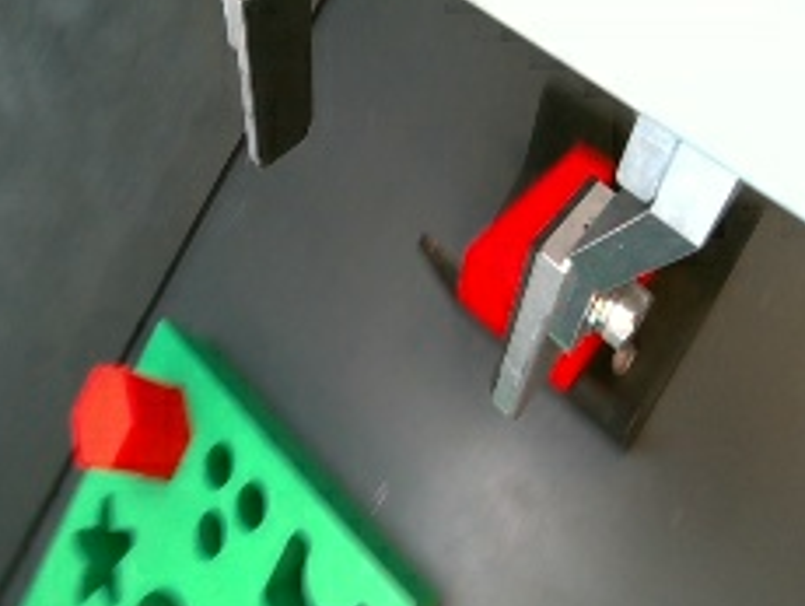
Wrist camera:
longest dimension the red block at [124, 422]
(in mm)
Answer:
65 millimeters
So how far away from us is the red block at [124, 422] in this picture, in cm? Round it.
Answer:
31 centimeters
